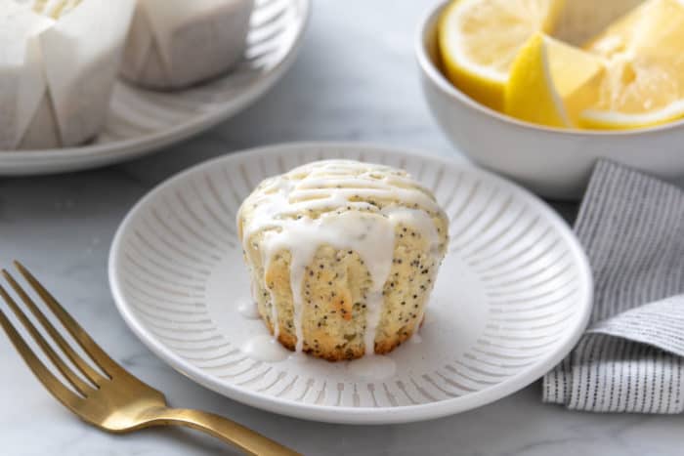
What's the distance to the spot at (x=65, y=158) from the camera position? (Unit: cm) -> Maybe 53.1 cm.
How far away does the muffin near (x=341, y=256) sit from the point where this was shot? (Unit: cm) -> The camera is 45.5 cm from the muffin near (x=341, y=256).
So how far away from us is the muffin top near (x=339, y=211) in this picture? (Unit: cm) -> I'd say 46.4 cm.
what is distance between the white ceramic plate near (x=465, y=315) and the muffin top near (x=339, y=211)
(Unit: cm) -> Close to 6.4 cm.
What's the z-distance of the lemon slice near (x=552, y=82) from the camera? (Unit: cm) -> Around 53.2 cm.
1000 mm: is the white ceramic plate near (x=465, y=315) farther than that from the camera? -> no
